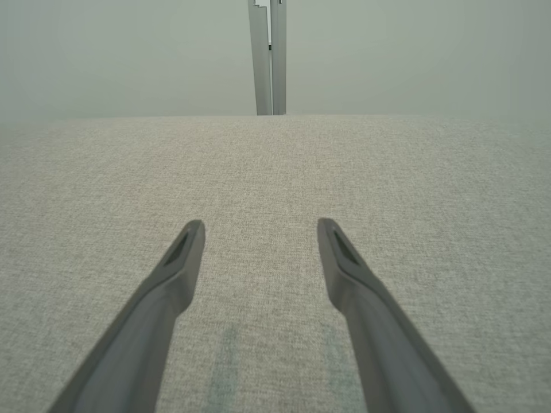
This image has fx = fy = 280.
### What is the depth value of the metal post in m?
Estimated at 0.620 metres.

